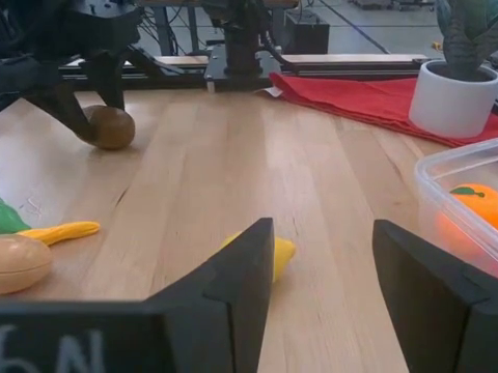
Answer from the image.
The fruit at pixel (112,126) has a depth from the camera of 15.0 in.
With respect to the fingers, the fruit at pixel (112,126) is located on the left.
